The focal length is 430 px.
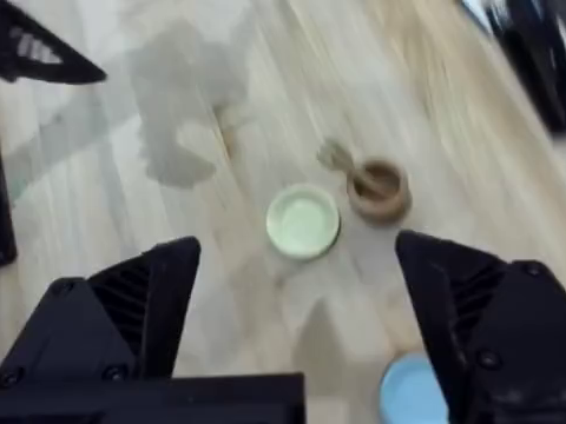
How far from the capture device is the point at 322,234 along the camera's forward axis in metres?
0.46

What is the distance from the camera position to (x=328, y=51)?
20.25 inches

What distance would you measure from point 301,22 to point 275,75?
7.7 centimetres

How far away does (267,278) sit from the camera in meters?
0.47

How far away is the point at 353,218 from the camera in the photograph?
18.16 inches

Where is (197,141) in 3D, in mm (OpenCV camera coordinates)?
(-103, -85, 522)

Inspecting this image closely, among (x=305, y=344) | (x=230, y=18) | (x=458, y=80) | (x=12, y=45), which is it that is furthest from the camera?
(x=230, y=18)

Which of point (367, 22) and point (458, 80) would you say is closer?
point (458, 80)

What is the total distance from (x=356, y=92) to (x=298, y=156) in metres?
0.10

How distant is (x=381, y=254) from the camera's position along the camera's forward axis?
0.45 m

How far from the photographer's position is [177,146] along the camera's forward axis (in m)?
0.53

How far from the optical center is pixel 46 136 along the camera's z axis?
22.42 inches

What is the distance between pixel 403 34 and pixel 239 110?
0.697ft

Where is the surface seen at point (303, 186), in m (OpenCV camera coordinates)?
(0.023, -0.028, 0.469)

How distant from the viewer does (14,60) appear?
0.28 m

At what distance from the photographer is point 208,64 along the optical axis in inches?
21.44

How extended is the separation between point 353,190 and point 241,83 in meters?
0.21

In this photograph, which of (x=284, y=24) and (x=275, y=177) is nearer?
(x=275, y=177)

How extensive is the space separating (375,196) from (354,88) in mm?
149

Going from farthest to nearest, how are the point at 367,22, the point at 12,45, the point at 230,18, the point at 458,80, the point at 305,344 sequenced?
the point at 230,18 → the point at 367,22 → the point at 458,80 → the point at 305,344 → the point at 12,45

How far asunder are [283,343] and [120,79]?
0.39 m

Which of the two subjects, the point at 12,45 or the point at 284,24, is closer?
the point at 12,45

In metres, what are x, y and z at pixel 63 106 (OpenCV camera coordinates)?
(-0.289, -0.139, 0.575)
